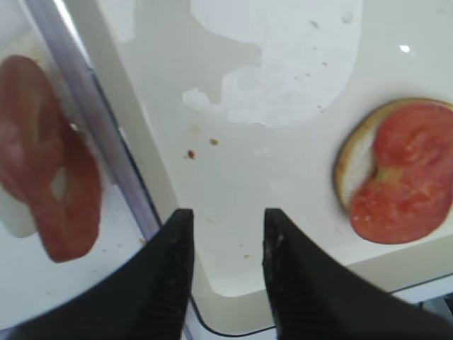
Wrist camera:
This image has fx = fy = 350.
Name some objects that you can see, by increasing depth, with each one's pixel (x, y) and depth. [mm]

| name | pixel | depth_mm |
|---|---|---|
| white plastic tray | [228, 111] | 192 |
| bread with tomato slices | [393, 173] | 201 |
| white plastic tray | [32, 285] | 228 |

